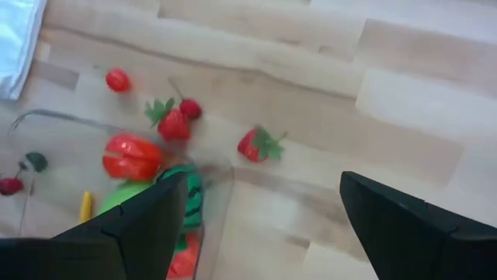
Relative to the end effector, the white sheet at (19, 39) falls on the left.
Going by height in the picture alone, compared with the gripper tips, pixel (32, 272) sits lower.
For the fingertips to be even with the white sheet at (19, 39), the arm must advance 24.3cm.
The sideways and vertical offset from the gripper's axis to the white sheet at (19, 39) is 29.9cm left and 6.2cm up.
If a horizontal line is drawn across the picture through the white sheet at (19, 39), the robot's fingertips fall below it.
